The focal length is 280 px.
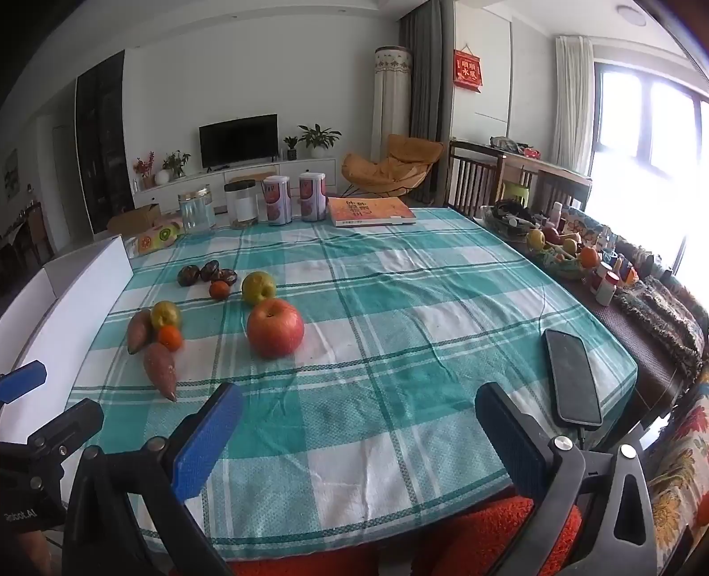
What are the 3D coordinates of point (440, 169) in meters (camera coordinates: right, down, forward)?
(0.801, -1.137, 2.348)

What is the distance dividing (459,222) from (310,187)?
1.344 feet

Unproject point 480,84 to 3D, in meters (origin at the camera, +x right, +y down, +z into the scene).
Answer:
(1.137, -1.907, 1.821)

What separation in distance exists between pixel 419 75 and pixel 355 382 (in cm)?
295.2

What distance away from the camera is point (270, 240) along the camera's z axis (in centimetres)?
58.7

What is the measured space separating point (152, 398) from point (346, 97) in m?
3.15

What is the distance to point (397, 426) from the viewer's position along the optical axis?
23.1 cm

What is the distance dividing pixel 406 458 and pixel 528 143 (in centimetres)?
334.9

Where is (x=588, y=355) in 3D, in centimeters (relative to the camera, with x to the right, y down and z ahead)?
(34.9, 9.4, 29.0)

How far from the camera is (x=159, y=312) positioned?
0.30m

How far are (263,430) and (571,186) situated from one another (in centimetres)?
335.2

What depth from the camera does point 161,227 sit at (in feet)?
1.92

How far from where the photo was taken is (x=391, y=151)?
7.682ft

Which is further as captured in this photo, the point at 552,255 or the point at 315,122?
the point at 315,122

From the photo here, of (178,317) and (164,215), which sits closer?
(178,317)

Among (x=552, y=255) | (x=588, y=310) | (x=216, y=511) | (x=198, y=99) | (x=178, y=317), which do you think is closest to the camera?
(x=216, y=511)

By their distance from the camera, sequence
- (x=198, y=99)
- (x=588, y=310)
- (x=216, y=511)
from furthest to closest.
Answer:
(x=198, y=99)
(x=588, y=310)
(x=216, y=511)

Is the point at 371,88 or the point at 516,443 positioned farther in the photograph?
the point at 371,88

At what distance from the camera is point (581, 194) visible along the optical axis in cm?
205.2

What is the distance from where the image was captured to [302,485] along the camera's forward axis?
0.18m

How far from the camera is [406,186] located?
6.150 feet

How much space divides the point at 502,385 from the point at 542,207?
3256 mm

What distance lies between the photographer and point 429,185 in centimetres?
247.2
